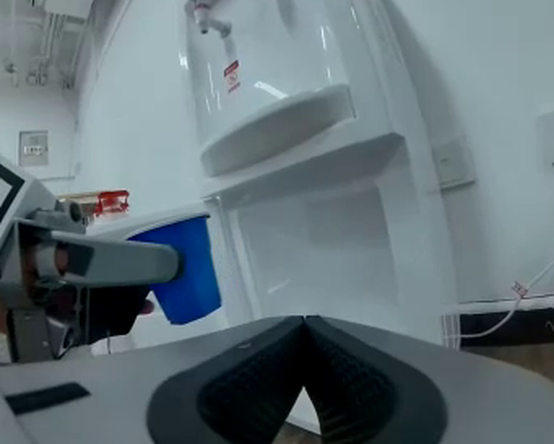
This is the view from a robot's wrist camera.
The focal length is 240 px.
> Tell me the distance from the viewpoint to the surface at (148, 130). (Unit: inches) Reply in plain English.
The camera is separated from the surface at (148, 130) by 46.6 inches.
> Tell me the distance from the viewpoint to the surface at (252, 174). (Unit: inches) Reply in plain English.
The camera is separated from the surface at (252, 174) by 11.1 inches.
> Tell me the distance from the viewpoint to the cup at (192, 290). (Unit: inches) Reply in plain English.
The camera is separated from the cup at (192, 290) by 7.2 inches.
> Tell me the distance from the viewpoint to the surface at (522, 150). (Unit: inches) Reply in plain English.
The camera is separated from the surface at (522, 150) by 10.8 inches.
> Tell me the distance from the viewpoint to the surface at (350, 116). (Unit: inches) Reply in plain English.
The camera is separated from the surface at (350, 116) by 7.6 inches.
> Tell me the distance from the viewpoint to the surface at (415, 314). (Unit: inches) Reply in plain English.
The camera is separated from the surface at (415, 314) by 8.7 inches.
